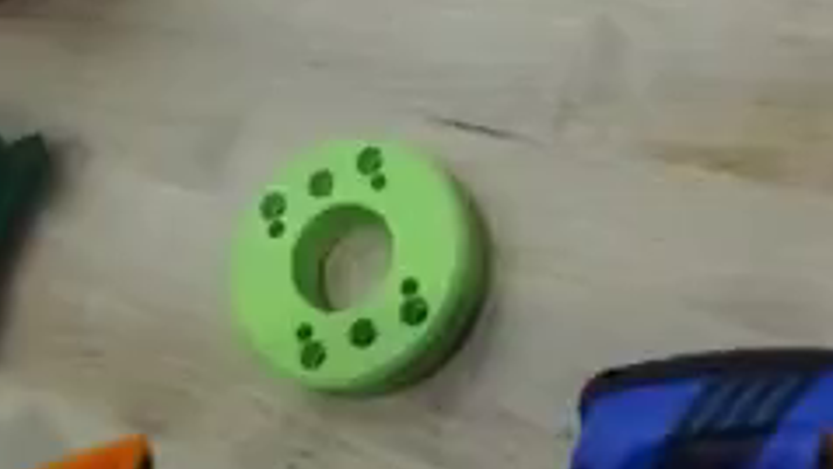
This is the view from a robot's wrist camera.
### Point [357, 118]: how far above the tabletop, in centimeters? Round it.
0 centimeters

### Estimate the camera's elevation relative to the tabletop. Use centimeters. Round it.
39 centimeters

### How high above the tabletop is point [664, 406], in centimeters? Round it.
4 centimeters

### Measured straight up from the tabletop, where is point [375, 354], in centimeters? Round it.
2 centimeters

